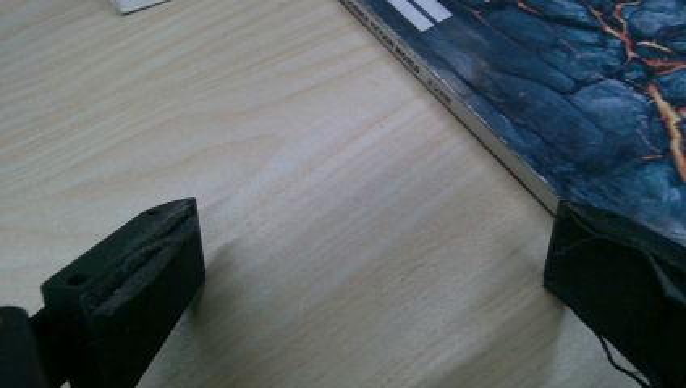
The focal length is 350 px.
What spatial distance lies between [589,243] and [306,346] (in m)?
0.069

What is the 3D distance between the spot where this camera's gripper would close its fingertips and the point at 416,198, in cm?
1.6

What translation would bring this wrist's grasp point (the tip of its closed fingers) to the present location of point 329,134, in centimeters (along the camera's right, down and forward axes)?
(-1.4, -2.7, 0.4)

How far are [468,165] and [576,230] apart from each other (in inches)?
1.65

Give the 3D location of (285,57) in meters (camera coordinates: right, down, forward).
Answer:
(-0.022, -0.052, 0.133)

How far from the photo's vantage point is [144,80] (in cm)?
13.0

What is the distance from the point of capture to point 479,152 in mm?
113

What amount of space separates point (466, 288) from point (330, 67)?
0.294 feet

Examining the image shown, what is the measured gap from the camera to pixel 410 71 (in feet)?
0.420

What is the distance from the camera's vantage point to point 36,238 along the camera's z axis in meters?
0.105

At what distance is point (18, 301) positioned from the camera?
9.7cm

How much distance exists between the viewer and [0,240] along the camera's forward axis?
4.13 inches

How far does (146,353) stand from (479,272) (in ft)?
0.265

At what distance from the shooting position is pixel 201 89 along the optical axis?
128 mm

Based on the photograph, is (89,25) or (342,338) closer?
(342,338)

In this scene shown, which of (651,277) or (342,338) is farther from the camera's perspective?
(342,338)

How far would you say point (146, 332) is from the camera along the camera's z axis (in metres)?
0.063

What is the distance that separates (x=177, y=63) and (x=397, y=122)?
87mm

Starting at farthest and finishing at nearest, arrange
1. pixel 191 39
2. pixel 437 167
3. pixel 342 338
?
pixel 191 39 → pixel 437 167 → pixel 342 338

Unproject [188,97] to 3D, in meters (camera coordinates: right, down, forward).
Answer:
(-0.056, -0.035, 0.126)

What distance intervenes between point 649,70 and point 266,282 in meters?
0.143

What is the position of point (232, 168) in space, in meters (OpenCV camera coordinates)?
(-0.036, -0.008, 0.113)

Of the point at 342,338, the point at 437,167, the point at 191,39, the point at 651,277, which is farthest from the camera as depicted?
the point at 191,39

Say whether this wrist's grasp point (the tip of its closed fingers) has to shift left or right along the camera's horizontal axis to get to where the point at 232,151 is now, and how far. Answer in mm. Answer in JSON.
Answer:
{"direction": "left", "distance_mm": 46}

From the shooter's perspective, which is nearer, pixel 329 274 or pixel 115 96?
pixel 329 274

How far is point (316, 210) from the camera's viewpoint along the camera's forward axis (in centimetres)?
10.6

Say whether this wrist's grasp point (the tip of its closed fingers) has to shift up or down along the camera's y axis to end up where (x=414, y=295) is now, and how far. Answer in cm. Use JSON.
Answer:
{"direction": "down", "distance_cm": 2.0}
